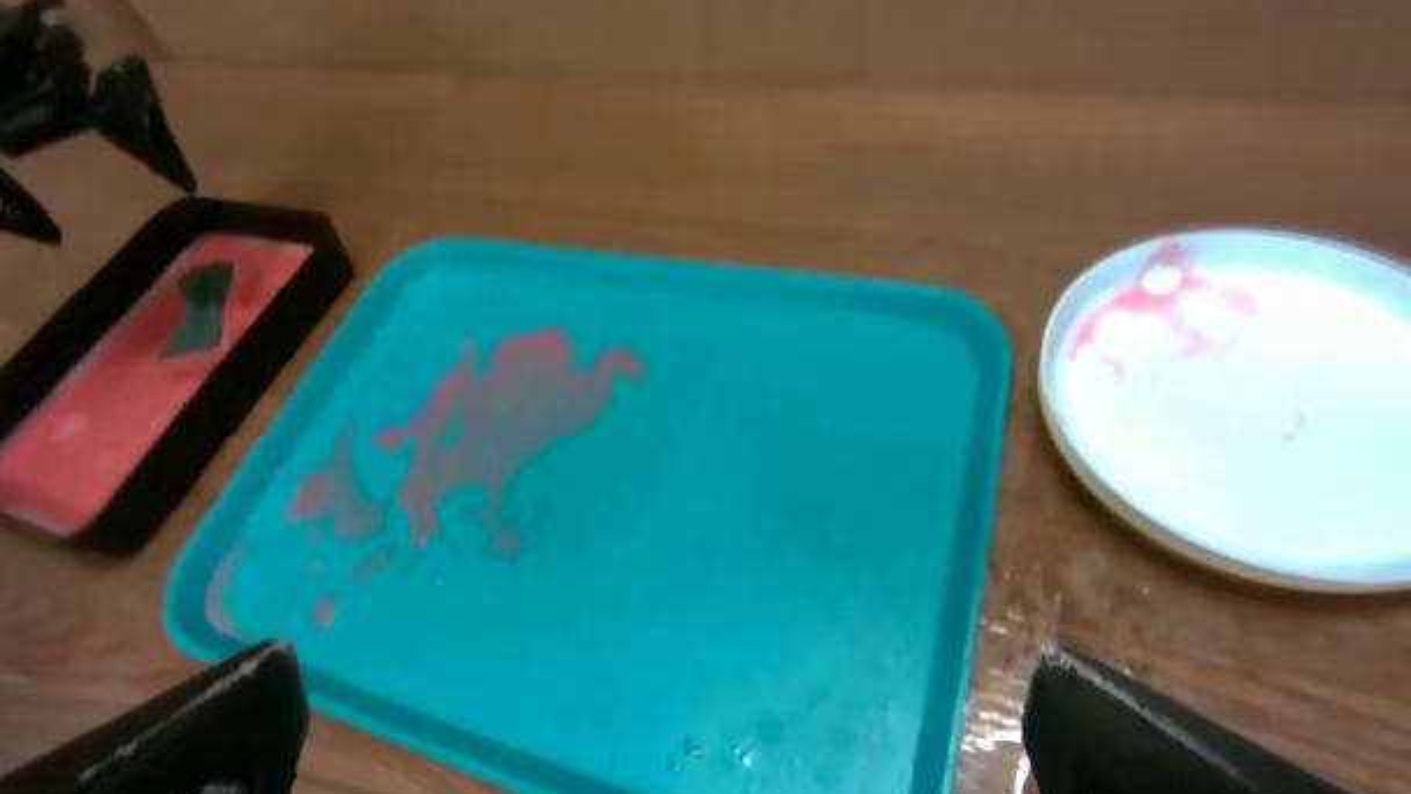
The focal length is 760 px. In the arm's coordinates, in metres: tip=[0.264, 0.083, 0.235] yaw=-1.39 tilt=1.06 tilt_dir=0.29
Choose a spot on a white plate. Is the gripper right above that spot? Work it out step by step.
White plate: at (1228, 351)
Spot straight below the gripper: below the image
Error right in the image ≈ 0.237 m
Error up in the image ≈ 0.212 m
Image right, in the arm's axes = (cos(yaw), sin(yaw)) = (cos(-1.39), sin(-1.39)) = (0.180, -0.984)
Image up, in the arm's axes = (-sin(yaw), cos(yaw)) = (0.984, 0.180)
Move = error right × image right + error up × image up = 0.237 × (0.180, -0.984) + 0.212 × (0.984, 0.180) = (0.251, -0.195) m
New position = tip + move = (0.264, 0.083) + (0.251, -0.195) = (0.515, -0.112) m
Length of the move = √(0.251² + (-0.195)²) = 0.318 m
Lined up (within 0.02 m)? 0.318 ≥ 0.02, so no
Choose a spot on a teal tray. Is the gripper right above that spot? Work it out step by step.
Teal tray: at (599, 523)
Spot straight below the gripper: below the image
Error right in the image ≈ -0.081 m
Error up in the image ≈ 0.151 m
Image right, in the arm's axes = (cos(yaw), sin(yaw)) = (cos(-1.39), sin(-1.39)) = (0.180, -0.984)
Image up, in the arm's axes = (-sin(yaw), cos(yaw)) = (0.984, 0.180)
Move = error right × image right + error up × image up = -0.081 × (0.180, -0.984) + 0.151 × (0.984, 0.180) = (0.134, 0.107) m
New position = tip + move = (0.264, 0.083) + (0.134, 0.107) = (0.398, 0.190) m
Length of the move = √(0.134² + 0.107²) = 0.171 m
Lined up (within 0.02 m)? 0.171 ≥ 0.02, so no
